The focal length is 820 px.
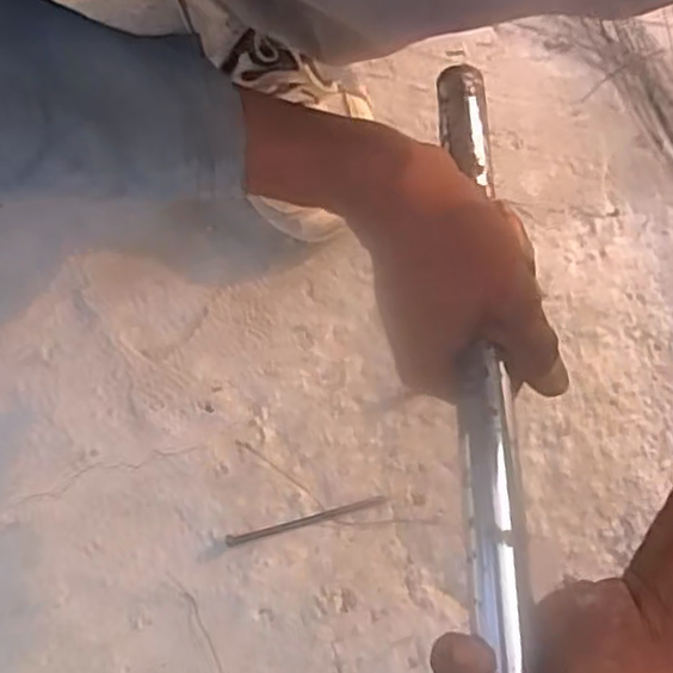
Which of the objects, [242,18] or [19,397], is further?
[19,397]

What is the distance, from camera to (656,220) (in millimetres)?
559

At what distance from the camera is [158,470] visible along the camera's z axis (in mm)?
533

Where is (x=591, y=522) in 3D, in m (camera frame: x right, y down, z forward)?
(0.163, 0.118, 0.501)

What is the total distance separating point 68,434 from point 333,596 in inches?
7.75

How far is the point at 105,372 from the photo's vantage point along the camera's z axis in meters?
0.555

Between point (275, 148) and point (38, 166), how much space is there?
90mm

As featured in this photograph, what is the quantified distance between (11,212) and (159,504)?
0.230 meters

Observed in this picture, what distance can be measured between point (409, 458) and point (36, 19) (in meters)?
0.320

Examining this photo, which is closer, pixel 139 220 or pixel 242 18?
pixel 242 18

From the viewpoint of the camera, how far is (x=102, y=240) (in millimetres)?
577

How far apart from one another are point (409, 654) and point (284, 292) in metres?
0.246

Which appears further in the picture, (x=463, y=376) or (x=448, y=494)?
(x=448, y=494)

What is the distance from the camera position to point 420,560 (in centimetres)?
50.1

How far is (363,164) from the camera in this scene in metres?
0.343

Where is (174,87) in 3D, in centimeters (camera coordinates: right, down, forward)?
(-6.1, -9.7, 33.5)

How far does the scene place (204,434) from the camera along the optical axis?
538 mm

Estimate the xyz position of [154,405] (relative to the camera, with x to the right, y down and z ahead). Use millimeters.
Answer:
(-114, 45, 546)

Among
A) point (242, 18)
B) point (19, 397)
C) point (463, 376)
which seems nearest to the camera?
point (463, 376)

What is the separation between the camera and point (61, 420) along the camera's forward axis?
0.547 metres

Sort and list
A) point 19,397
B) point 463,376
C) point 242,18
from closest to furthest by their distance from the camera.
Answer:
point 463,376
point 242,18
point 19,397

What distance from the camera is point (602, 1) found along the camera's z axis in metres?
0.276

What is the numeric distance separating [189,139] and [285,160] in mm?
39
